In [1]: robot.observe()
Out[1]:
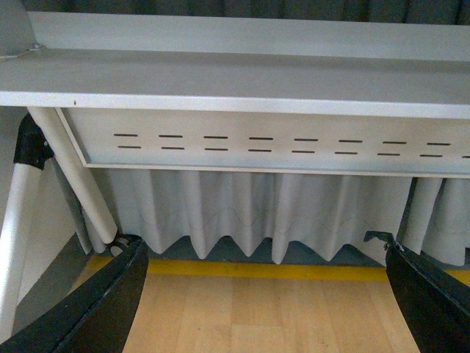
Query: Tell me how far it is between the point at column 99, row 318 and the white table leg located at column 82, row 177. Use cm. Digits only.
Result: 60.1
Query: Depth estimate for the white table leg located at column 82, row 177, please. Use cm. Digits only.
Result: 60.0
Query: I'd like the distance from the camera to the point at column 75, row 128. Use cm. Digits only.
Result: 54.2
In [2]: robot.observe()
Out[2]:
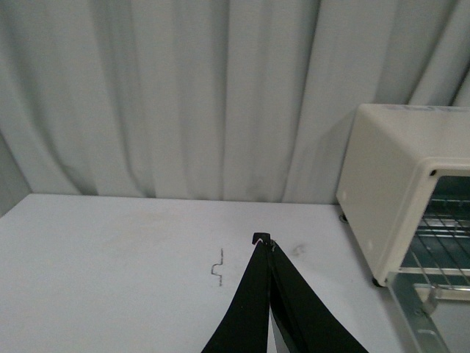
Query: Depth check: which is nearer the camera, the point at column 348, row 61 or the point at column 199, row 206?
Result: point at column 348, row 61
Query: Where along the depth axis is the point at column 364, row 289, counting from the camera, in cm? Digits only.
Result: 40.2
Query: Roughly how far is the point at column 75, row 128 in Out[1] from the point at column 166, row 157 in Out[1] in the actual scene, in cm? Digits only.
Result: 17.4
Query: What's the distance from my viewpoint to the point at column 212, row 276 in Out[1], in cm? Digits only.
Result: 80.7
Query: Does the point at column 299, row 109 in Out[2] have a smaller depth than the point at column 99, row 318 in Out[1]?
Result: No.
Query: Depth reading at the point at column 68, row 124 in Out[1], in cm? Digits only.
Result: 53.5
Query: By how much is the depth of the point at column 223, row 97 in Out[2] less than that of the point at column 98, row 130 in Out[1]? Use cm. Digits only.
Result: 8.0
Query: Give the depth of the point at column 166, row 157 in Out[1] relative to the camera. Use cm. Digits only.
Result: 59.5
